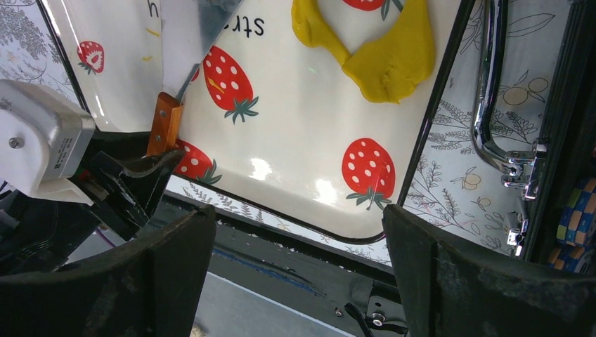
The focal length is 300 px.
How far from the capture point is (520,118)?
0.17 meters

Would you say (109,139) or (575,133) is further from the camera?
(109,139)

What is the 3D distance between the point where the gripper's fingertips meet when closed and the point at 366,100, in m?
0.10

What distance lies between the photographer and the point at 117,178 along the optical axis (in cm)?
22.0

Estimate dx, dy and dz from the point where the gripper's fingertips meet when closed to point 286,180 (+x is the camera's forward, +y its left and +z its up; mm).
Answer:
(130, 12, 11)

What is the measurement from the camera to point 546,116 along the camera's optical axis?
15.1 cm

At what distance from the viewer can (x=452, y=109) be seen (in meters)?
0.19

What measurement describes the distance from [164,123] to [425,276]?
0.852 feet

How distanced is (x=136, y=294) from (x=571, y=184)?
0.18 m

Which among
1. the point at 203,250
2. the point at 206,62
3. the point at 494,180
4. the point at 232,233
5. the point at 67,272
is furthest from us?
the point at 232,233

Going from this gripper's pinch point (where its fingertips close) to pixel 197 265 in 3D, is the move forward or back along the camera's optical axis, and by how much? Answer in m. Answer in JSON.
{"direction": "back", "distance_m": 0.027}

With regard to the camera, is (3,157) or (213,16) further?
(213,16)

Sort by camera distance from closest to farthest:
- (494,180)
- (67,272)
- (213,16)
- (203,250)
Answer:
(67,272), (203,250), (494,180), (213,16)

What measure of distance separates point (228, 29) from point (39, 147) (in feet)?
0.46

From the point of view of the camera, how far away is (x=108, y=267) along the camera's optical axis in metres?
0.07

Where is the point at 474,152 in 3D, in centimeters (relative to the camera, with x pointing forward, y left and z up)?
(19.5, -11.2, 1.3)

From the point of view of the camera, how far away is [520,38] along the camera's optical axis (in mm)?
153

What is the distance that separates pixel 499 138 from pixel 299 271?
251 mm

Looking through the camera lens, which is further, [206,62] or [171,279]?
[206,62]

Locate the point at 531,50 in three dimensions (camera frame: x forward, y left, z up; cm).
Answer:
(15.4, -11.9, 6.3)

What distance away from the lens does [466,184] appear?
20.9 centimetres

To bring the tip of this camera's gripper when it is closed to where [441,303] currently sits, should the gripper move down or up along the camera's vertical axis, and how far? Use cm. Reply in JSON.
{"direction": "down", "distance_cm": 2.0}

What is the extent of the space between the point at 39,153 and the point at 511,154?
9.72 inches

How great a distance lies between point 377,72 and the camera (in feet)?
0.59

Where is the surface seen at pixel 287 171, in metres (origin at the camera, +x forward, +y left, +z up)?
(0.273, 0.012, 0.000)

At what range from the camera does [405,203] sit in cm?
23.9

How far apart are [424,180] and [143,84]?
26.9 cm
